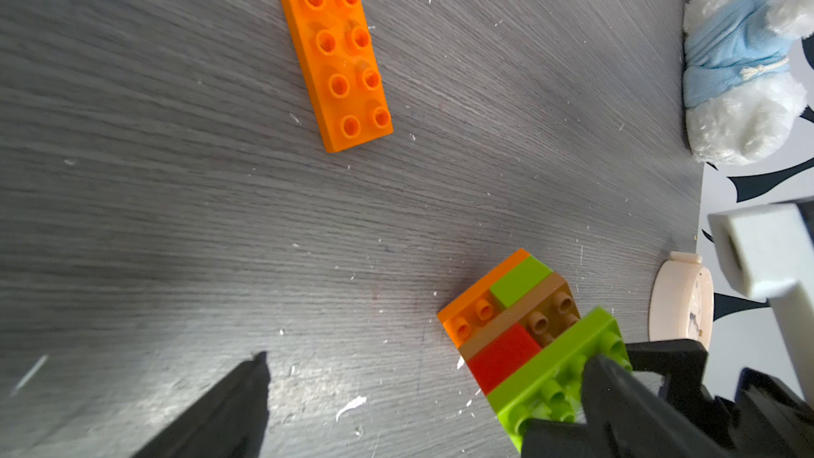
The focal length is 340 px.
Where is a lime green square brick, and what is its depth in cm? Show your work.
Pixel: (538, 393)
Opposite edges: (504, 428), (620, 334)
Size in pixels = √((620 − 504)² + (428 − 334)²) = 149 px
Real size ≈ 6.1 cm
Distance = focal length × real size ÷ size in pixels = 340 × 6.1 ÷ 149 = 13.9 cm
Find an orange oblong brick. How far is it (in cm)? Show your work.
Pixel: (321, 3)
Opposite edges: (301, 69), (372, 48)
Size in pixels = √((372 − 301)² + (69 − 48)²) = 74 px
Real size ≈ 3.1 cm
Distance = focal length × real size ÷ size in pixels = 340 × 3.1 ÷ 74 = 14.2 cm
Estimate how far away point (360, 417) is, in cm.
16.5
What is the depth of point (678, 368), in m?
0.173
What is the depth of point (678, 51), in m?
0.471
